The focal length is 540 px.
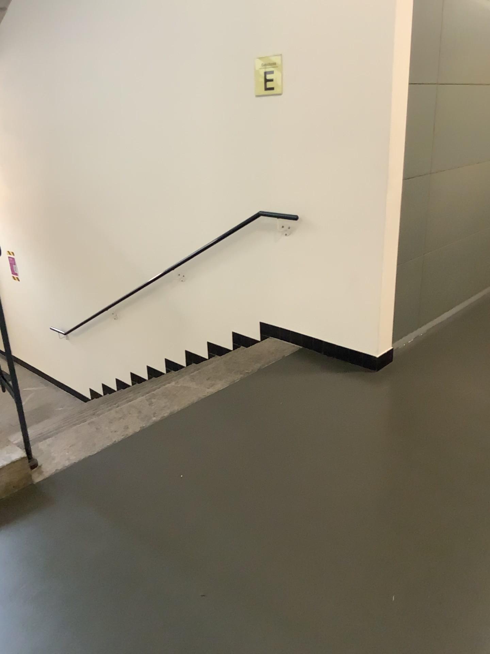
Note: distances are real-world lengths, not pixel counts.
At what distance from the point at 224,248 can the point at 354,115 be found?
4.64 ft

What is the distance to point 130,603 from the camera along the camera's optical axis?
1765mm

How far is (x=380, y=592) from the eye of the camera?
69.7 inches

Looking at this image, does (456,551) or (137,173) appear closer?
(456,551)

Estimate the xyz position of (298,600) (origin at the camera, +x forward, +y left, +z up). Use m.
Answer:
(1.75, -0.18, -0.91)

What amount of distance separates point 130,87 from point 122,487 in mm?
3154

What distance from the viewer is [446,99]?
133 inches

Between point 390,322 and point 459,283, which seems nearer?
point 390,322

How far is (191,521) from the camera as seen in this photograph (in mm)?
2111

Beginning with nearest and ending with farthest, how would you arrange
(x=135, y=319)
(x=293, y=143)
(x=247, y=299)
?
(x=293, y=143) < (x=247, y=299) < (x=135, y=319)

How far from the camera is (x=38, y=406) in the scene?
9.12 ft

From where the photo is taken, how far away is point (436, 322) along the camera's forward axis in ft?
12.9

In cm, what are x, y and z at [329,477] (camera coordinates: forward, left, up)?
(233, -37, -68)

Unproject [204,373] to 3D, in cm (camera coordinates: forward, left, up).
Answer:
(340, 25, -33)

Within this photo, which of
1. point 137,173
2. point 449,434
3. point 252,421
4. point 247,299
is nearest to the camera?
point 449,434

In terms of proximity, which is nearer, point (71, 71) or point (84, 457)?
point (84, 457)

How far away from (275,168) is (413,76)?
0.94 meters

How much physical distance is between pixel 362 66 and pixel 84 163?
292cm

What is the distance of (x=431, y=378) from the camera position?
124 inches

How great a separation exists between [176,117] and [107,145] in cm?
94

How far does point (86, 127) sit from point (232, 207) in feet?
5.92

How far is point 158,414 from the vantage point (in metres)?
2.91

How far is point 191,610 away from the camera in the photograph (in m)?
1.73
